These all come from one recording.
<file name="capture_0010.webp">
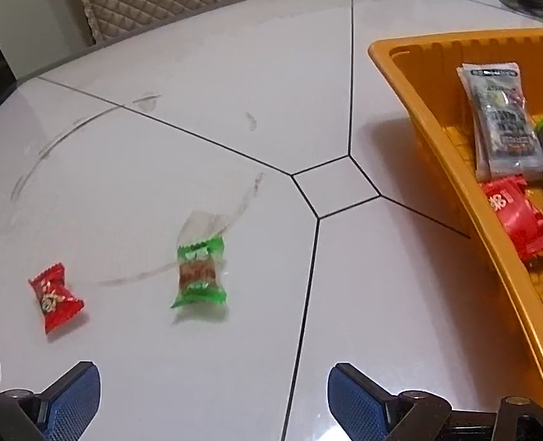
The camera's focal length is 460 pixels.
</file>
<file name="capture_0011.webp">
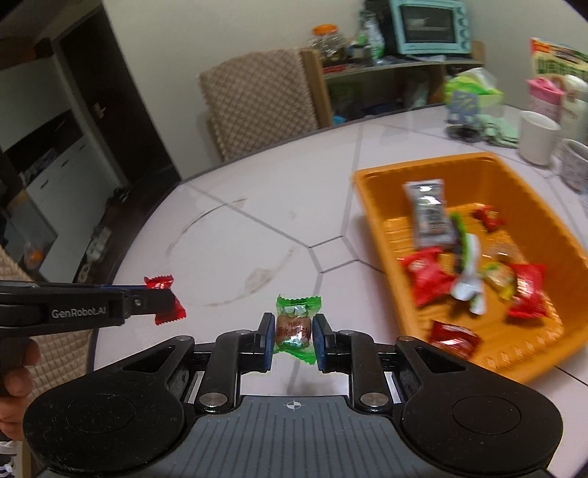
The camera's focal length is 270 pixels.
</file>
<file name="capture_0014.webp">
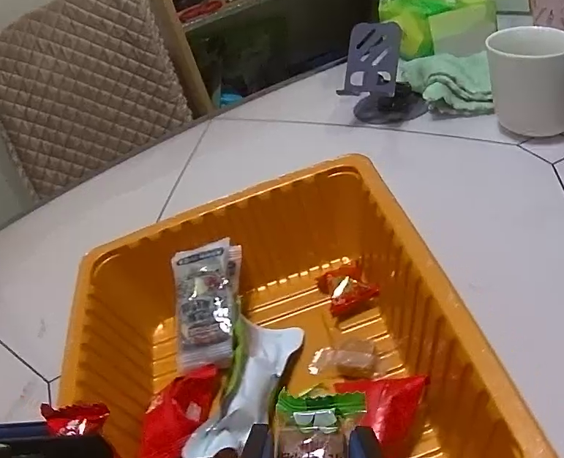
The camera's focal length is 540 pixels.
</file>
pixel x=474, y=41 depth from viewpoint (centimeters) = 59.7
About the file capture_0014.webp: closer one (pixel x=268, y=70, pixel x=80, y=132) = pixel x=80, y=132
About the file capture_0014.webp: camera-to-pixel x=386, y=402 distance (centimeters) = 25.2
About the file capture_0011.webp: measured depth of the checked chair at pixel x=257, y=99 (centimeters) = 100.2
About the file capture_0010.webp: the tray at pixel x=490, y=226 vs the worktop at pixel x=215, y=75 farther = worktop
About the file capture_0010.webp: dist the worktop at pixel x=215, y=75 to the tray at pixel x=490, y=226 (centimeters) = 31.7
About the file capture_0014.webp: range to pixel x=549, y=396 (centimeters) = 25.8
